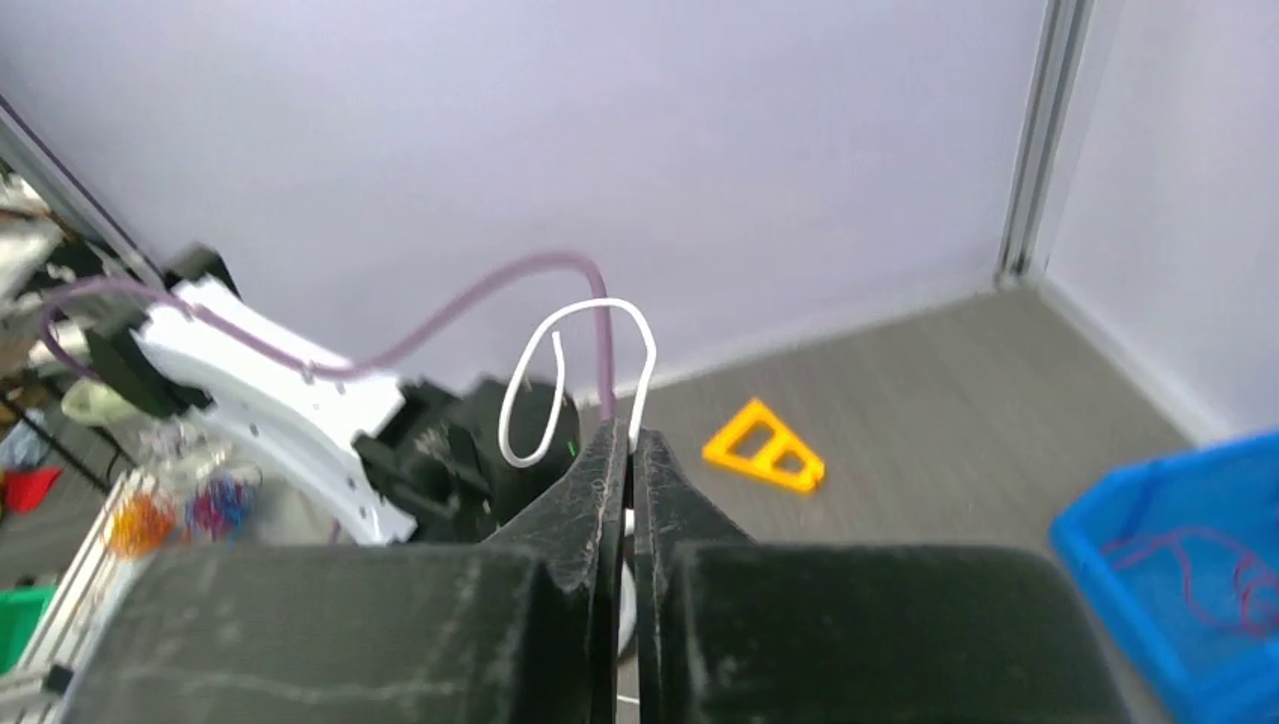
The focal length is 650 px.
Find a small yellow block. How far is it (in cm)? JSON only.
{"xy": [757, 466], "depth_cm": 70.7}
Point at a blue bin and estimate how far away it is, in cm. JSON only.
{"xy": [1165, 542], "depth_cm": 55.9}
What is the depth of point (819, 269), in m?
0.865
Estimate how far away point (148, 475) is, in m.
0.876
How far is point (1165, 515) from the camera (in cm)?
54.7
